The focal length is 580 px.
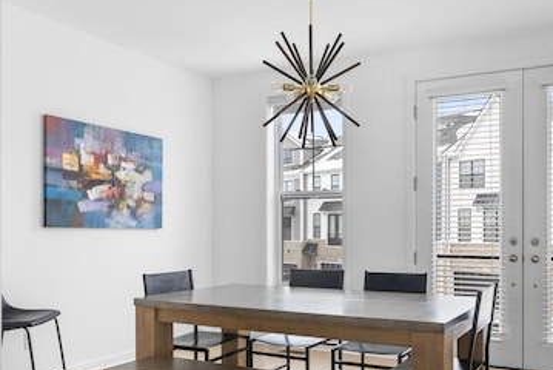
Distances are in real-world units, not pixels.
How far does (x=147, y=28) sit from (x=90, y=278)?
6.35 ft

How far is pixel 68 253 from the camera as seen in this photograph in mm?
4515

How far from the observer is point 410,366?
2.62 meters

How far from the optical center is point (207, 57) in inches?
209

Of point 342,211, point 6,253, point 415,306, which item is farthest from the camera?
point 342,211

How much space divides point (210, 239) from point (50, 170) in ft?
6.10

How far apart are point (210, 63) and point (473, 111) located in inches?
94.6

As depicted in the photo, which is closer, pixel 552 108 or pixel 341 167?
pixel 552 108

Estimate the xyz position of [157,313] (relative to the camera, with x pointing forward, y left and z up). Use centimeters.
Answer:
(315, 62, -68)

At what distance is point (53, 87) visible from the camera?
4.50 m

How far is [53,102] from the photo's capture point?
4494 millimetres

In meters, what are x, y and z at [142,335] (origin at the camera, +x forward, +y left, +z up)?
(3.19, 0.71, -0.81)

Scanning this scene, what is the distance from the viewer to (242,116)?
577cm

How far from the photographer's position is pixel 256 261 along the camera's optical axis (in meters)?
5.56

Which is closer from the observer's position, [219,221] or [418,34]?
[418,34]

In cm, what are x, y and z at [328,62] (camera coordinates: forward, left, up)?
(328, -30, 67)

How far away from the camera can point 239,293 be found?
3.35 meters

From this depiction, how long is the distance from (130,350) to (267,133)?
229cm

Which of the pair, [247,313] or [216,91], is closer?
[247,313]

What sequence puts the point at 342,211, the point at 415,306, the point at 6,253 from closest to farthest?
the point at 415,306
the point at 6,253
the point at 342,211

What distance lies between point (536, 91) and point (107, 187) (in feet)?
11.0

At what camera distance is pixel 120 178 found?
4893 mm

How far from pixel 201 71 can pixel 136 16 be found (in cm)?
139
